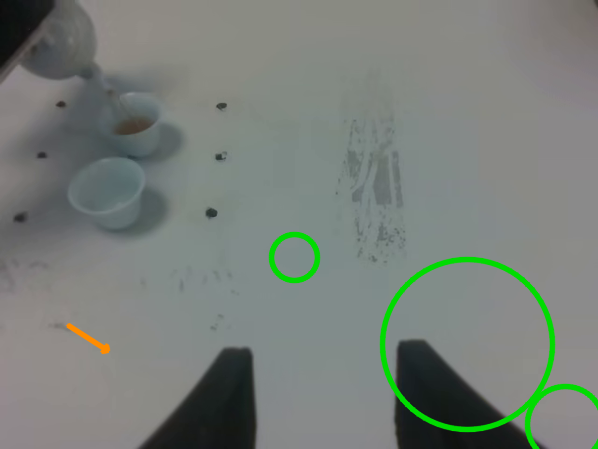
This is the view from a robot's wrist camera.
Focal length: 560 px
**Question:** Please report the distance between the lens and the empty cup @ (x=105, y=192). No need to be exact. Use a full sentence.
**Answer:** The estimated depth of the empty cup @ (x=105, y=192) from the camera is 47 centimeters.

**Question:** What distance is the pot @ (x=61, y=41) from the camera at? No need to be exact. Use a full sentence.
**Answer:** The range from the camera to the pot @ (x=61, y=41) is 47 centimeters.

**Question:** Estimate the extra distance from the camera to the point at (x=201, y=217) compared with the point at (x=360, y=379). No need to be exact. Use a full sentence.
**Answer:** The point at (x=201, y=217) is more remote from the camera than the point at (x=360, y=379) by 9 centimeters.

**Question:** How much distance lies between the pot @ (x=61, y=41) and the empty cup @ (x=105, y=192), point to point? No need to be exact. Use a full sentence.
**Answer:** Going straight from the pot @ (x=61, y=41) to the empty cup @ (x=105, y=192) covers 13 centimeters.

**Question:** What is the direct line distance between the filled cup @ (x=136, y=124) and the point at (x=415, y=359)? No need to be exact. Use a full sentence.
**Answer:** The segment joining the filled cup @ (x=136, y=124) and the point at (x=415, y=359) has a length of 45 centimeters.

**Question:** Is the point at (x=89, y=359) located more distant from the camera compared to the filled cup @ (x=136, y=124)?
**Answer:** No.

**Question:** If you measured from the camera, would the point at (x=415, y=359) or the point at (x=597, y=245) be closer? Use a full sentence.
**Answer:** Of the point at (x=415, y=359) and the point at (x=597, y=245), the camera is closer to the point at (x=415, y=359).

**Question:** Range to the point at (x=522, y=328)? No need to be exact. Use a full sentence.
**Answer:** Measured from the camera, the point at (x=522, y=328) is 40 centimeters away.

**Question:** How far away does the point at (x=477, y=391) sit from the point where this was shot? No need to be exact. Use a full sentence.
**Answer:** Seen from the camera, the point at (x=477, y=391) lies at a depth of 38 centimeters.

